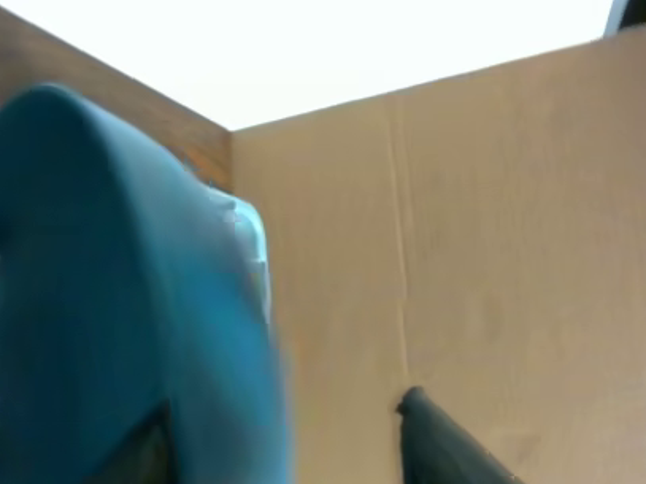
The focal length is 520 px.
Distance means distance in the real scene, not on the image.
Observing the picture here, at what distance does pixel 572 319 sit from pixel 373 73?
265mm

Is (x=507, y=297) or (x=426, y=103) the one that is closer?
(x=507, y=297)

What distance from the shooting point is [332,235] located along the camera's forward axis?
0.514 m

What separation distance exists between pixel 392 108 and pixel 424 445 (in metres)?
0.456

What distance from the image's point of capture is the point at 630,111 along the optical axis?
0.420 meters

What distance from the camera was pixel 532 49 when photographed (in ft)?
1.471

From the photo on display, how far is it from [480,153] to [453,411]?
22.6cm

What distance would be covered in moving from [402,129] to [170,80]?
0.708 feet

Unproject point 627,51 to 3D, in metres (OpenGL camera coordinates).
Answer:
(0.238, 0.149, -0.425)

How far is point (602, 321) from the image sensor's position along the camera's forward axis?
1.356 feet

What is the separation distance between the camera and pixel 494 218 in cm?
45.3

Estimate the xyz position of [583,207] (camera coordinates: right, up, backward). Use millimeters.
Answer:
(205, 27, -426)

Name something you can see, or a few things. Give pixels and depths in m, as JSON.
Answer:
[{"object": "cardboard wall", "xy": [540, 254], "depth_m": 0.436}]

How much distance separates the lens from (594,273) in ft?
1.373

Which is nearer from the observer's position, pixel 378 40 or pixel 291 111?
pixel 378 40

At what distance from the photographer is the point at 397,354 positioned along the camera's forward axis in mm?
476

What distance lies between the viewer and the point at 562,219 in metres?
0.431

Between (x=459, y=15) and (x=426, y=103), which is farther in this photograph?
(x=426, y=103)
